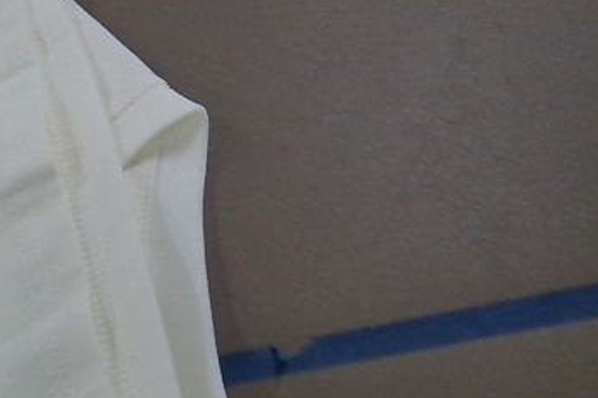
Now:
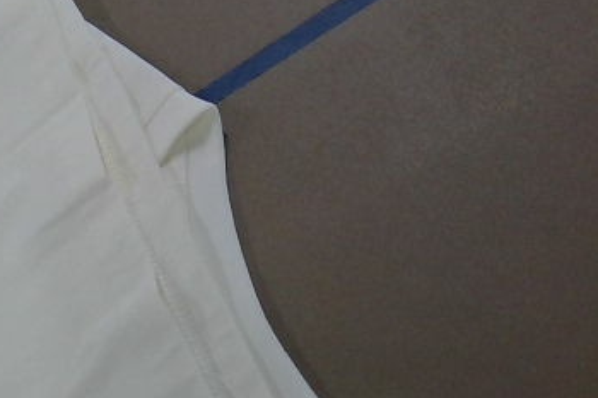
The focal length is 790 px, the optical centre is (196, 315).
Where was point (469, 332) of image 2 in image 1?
out of view
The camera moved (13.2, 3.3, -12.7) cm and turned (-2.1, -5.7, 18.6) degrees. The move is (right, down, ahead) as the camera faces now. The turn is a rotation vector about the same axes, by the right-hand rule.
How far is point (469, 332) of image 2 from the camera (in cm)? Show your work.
Match in image 1: out of view, so can't triangulate
Depth ~ 26.4 cm
